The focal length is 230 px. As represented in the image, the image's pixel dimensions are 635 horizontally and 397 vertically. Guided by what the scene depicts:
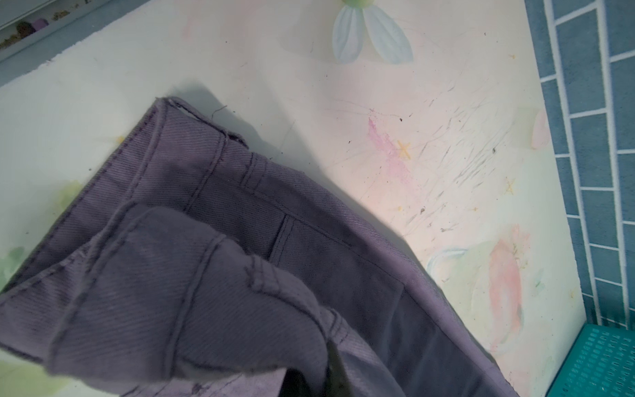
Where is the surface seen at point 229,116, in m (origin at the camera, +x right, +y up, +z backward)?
(-0.063, 0.053, -0.166)

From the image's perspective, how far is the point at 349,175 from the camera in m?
0.213

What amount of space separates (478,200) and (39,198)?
402mm

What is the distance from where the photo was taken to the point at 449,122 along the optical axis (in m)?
0.266

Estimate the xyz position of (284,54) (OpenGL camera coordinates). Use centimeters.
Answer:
(-2.6, 10.1, -18.2)

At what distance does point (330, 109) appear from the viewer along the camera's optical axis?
0.201m

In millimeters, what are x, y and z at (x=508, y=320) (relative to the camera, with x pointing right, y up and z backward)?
(310, -186, -366)

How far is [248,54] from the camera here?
17.1 centimetres

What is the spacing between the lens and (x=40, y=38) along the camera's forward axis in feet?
0.415

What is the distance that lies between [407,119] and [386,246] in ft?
0.399

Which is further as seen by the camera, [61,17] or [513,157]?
[513,157]

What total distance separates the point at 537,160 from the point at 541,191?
0.050 meters

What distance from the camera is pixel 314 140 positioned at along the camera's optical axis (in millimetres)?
196

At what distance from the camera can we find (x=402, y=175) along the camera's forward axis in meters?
0.241

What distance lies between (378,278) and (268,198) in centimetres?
13.5

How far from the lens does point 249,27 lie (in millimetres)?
170

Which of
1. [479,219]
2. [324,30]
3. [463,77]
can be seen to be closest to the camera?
[324,30]

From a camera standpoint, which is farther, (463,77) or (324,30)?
(463,77)

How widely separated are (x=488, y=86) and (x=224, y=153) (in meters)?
0.317

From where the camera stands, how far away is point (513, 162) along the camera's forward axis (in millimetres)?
331

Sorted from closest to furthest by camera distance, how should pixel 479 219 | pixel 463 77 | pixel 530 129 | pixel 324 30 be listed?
pixel 324 30, pixel 463 77, pixel 479 219, pixel 530 129

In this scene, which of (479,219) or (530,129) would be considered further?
(530,129)

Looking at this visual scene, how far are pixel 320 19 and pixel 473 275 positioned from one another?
332 millimetres
